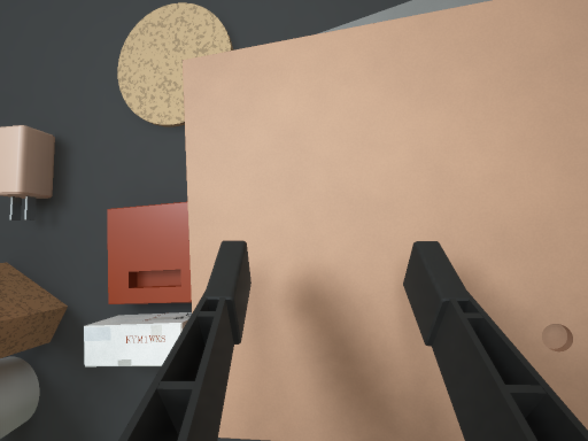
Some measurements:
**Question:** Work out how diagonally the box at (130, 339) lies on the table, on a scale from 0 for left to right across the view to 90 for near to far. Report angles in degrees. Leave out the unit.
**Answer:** 5

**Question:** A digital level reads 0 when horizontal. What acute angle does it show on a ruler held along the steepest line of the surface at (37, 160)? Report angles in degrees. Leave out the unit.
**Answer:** 90

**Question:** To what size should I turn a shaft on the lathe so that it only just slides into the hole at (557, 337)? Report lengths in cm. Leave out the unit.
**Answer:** 1.0

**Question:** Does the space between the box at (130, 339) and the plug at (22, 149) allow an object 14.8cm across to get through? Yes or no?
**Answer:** no

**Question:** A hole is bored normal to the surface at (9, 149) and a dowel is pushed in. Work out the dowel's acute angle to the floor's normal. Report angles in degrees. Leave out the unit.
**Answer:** 0

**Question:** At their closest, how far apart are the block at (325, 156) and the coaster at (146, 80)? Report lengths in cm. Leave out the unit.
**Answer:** 1.2

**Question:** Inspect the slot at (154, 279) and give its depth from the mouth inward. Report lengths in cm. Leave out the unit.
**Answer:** 0.8

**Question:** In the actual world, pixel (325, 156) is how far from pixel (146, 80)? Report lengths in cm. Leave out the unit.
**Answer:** 16.2

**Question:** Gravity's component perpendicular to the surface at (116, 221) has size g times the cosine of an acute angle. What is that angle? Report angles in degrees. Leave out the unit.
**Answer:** 0

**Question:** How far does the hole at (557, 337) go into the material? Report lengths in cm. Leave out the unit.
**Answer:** 0.3

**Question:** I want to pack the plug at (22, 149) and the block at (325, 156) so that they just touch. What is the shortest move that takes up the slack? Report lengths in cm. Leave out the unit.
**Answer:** 13.9

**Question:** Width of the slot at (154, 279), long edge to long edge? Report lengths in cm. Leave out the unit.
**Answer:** 1.0

